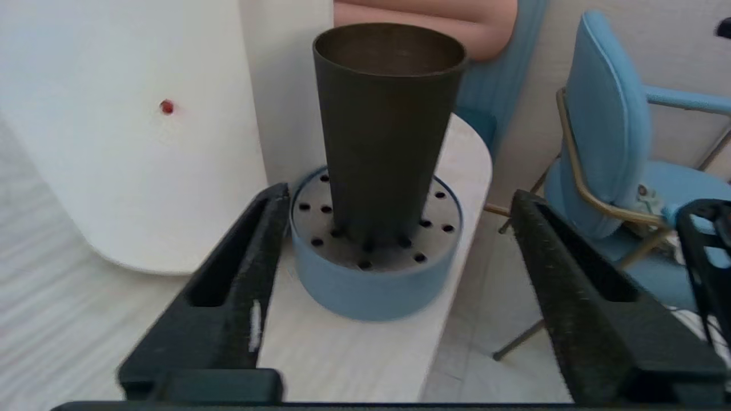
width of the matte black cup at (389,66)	7 cm.
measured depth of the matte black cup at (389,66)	22 cm.
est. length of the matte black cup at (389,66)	13 cm.
